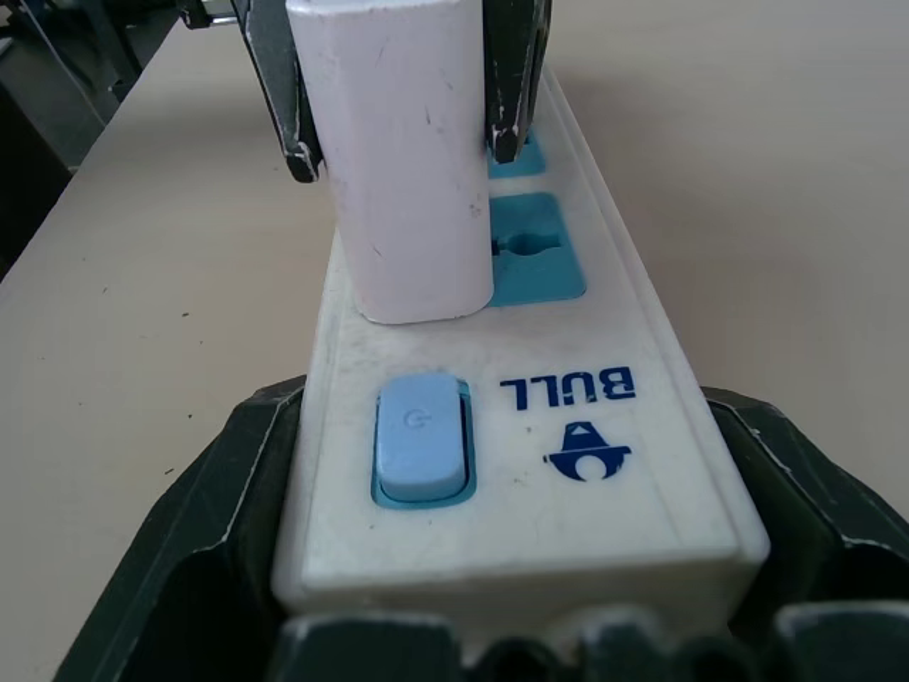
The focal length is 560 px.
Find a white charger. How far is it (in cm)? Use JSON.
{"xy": [405, 157], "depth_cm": 7.3}
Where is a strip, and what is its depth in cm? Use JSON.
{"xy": [568, 412], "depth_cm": 7.5}
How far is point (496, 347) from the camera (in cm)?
8.4
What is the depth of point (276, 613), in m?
0.06
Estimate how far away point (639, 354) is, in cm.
8.1
